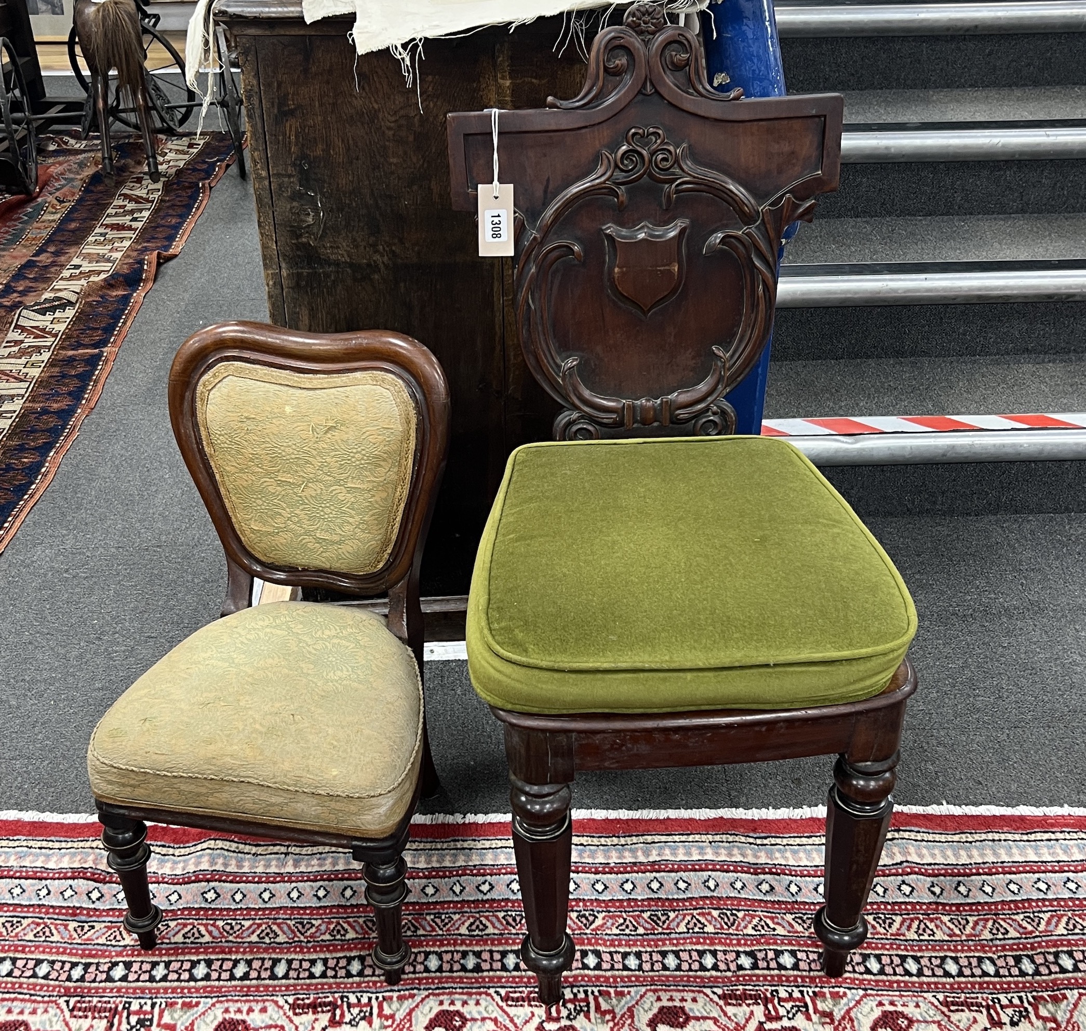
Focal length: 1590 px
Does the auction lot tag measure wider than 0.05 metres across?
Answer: No.
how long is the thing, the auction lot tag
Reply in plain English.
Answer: I make the auction lot tag about 0.08 metres.
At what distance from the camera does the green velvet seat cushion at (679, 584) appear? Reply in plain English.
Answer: I'd say 1.52 metres.
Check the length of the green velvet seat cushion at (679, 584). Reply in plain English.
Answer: close to 0.41 metres
